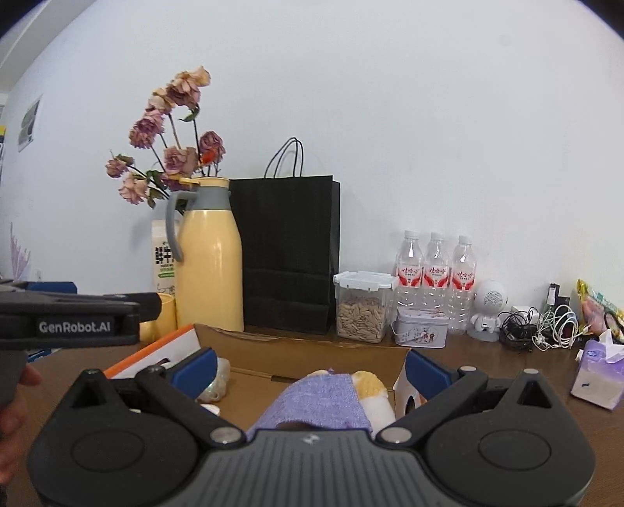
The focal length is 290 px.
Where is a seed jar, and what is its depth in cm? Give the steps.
Position in the image: (362, 307)
Edges: (337, 302), (395, 310)
Span in the image = √((395 - 337)² + (310 - 302)²) = 59 px
Actual span ≈ 12.3 cm
Depth = focal length · actual span / span in the image = 290 · 12.3 / 59 = 60.5 cm
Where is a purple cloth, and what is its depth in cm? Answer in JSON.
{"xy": [316, 401], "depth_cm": 25.3}
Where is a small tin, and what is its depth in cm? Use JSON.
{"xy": [421, 327], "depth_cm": 53.8}
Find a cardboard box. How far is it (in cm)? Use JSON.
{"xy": [312, 353], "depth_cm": 39.5}
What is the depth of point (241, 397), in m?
0.359
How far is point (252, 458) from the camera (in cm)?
4.8
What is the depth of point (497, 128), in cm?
53.4
